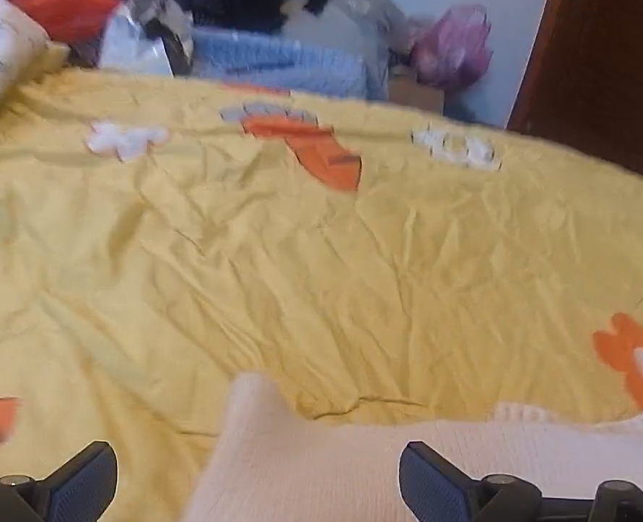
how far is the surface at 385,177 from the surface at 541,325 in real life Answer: 0.173 m.
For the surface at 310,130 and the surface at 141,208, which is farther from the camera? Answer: The surface at 310,130.
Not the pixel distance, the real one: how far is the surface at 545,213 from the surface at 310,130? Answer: 0.225 m.
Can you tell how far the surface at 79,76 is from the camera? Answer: 0.509 m.
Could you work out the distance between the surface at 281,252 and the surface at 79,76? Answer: 0.354 m.
